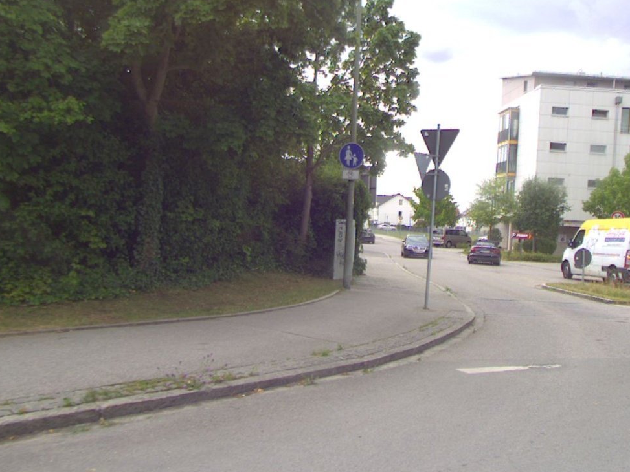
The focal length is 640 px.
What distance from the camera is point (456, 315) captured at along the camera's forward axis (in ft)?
36.3

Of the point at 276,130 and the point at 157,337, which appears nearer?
the point at 157,337

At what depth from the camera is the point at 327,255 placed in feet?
63.7

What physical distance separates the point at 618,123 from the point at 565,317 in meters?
46.0

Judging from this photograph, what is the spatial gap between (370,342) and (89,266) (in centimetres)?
479

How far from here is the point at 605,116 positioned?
52215 mm

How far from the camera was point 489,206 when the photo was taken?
183ft

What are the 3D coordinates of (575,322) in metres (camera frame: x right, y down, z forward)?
(4.75, 1.53, 11.50)

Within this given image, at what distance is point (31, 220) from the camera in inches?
362

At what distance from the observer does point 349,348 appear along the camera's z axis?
7524 millimetres

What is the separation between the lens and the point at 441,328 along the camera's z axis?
9.40m

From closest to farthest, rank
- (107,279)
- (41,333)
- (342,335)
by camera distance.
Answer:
1. (41,333)
2. (342,335)
3. (107,279)

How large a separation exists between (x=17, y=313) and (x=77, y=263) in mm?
1205

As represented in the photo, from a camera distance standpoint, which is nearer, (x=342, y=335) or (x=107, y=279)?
(x=342, y=335)

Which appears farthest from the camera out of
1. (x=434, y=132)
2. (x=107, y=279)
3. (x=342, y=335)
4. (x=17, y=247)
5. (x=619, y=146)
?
(x=619, y=146)

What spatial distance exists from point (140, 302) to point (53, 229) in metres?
1.79

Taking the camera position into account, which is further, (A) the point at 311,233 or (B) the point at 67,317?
(A) the point at 311,233

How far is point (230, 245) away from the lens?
1431 centimetres

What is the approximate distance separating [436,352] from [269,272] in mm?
7899

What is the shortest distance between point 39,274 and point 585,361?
7.52m

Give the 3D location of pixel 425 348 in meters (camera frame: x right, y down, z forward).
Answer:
(1.46, 1.43, 8.40)

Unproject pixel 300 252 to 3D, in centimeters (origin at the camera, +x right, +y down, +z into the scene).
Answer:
(-37, 42, 1702)

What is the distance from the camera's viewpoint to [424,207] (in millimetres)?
67731
